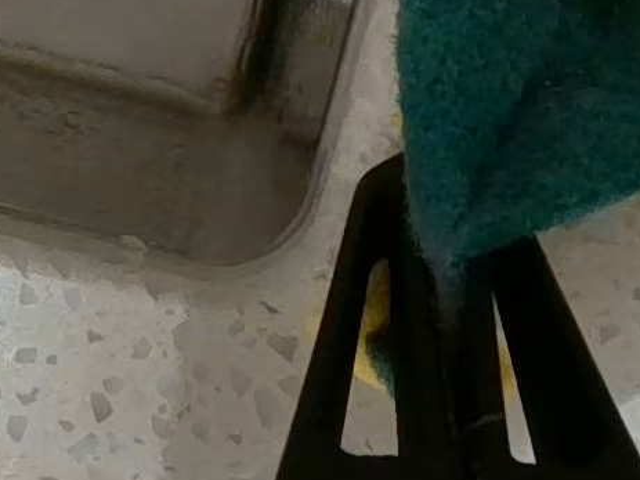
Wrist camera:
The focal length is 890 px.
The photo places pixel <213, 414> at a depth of 13.7 centimeters.
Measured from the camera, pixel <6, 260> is 13.2 centimeters away.
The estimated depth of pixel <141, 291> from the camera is 13.4 centimeters.
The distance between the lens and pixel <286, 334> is 13.6 centimeters.
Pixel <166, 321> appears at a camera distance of 13.5 centimeters.
